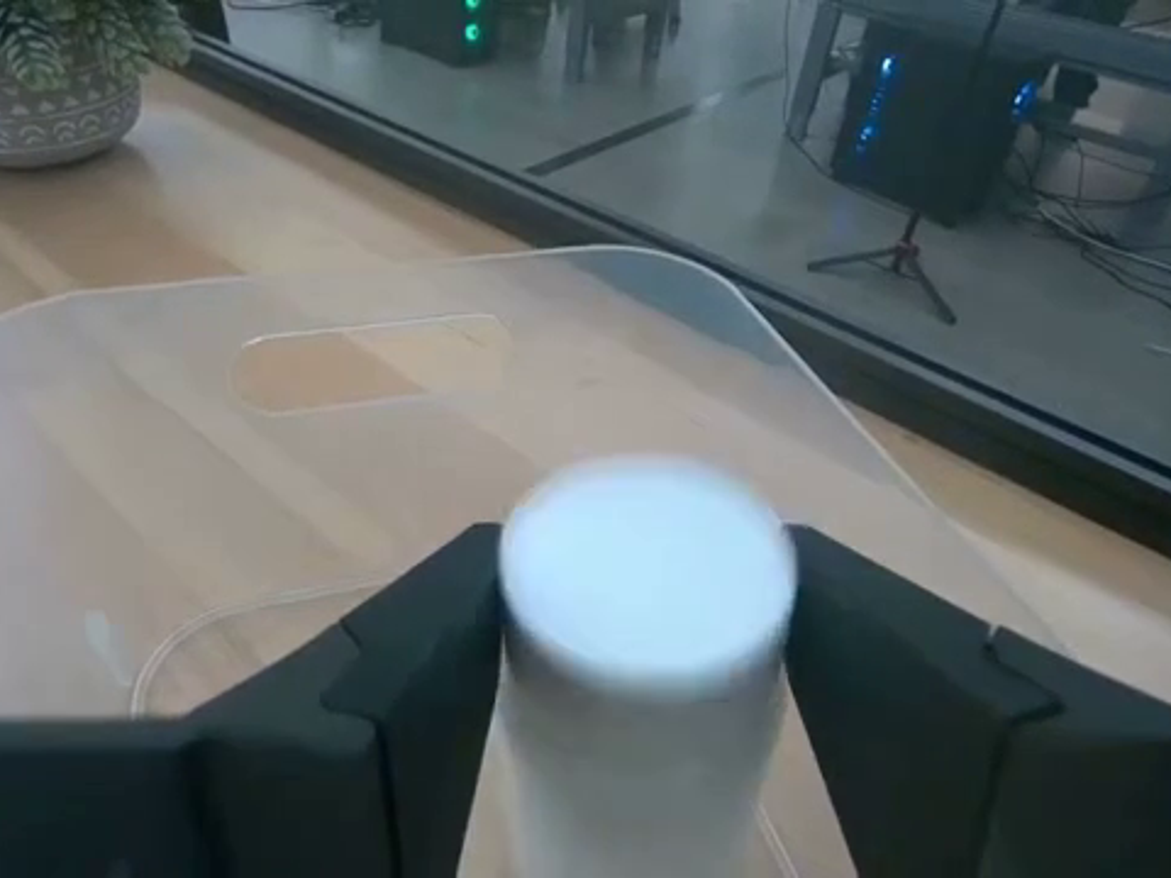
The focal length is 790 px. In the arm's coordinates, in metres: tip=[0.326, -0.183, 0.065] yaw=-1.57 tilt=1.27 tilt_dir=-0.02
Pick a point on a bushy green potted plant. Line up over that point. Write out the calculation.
Bushy green potted plant: pixel (13, 71)
Spot straight below the gripper: (646, 575)
Offset right in the image ≈ -0.223 m
Offset up in the image ≈ 0.244 m
Image right, in the arm's axes = (cos(yaw), sin(yaw)) = (cos(-1.57), sin(-1.57)) = (0.001, -1.000)
Image up, in the arm's axes = (-sin(yaw), cos(yaw)) = (1.000, 0.001)
Move = offset right · image right + offset up · image up = -0.223 · (0.001, -1.000) + 0.244 · (1.000, 0.001) = (0.244, 0.223) m
Target = tip + move = (0.326, -0.183) + (0.244, 0.223) = (0.570, 0.040) m
Distance to move = √(0.244² + 0.223²) = 0.331 m
Already lined up (within 0.02 m)? 0.331 ≥ 0.02, so no
